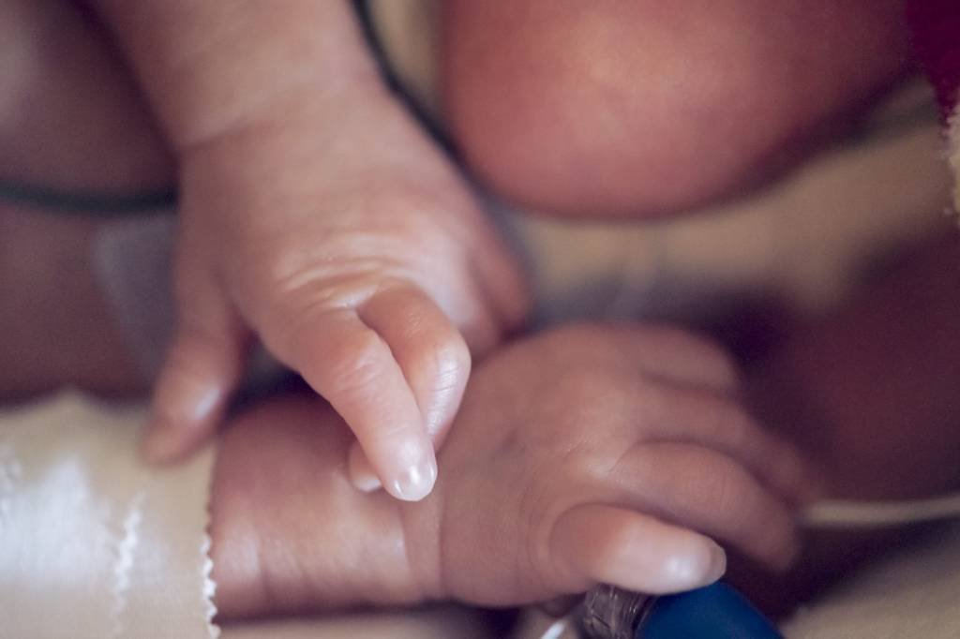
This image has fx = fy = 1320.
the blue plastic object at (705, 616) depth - 155 mm
